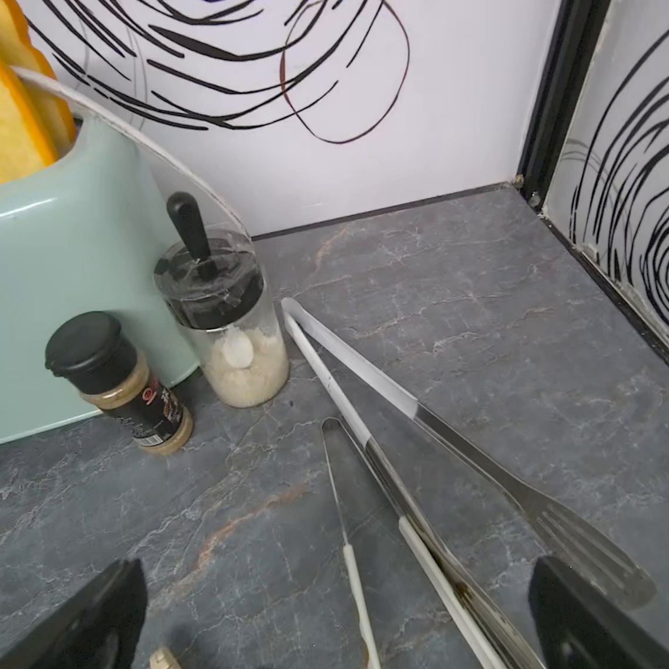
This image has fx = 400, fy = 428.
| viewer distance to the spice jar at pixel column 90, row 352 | 209 millimeters. |
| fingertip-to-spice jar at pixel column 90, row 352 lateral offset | Left 132 millimeters. |
